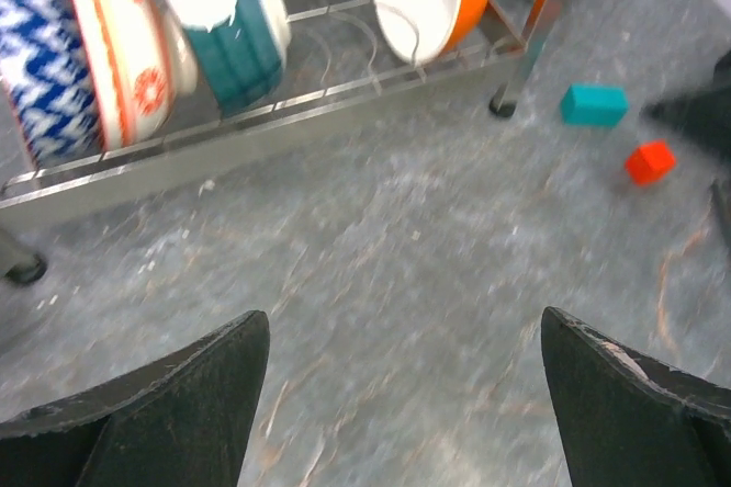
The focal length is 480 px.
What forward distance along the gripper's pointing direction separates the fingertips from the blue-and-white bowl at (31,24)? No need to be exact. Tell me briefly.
Estimated 151 millimeters.
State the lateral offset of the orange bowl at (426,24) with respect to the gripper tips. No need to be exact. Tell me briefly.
About 16 millimeters right, I think.
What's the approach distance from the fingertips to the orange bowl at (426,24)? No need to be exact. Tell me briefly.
275 millimeters ahead.
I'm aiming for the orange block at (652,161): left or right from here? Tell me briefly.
From what I can see, right.
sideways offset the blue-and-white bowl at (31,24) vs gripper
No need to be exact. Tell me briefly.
Maybe 177 millimeters left.
